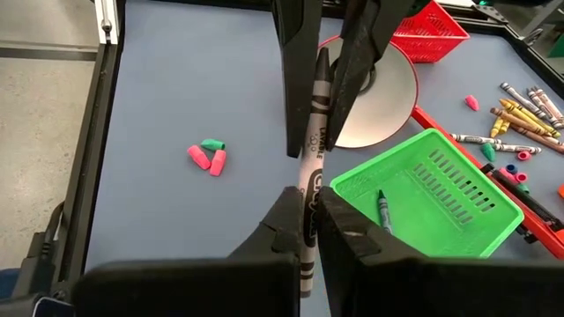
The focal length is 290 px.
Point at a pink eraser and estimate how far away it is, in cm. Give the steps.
Pixel: (196, 153)
Edges: (190, 146), (208, 167)
Size in the image = √((208 - 190)² + (167 - 146)²) = 28 px
Actual size ≈ 2.6 cm
Distance = focal length · actual size / size in the image = 290 · 2.6 / 28 = 26.9 cm
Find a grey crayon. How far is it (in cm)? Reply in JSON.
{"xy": [467, 139], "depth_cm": 37.6}
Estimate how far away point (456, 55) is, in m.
0.51
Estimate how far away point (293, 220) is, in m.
0.08
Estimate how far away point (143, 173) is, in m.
0.26
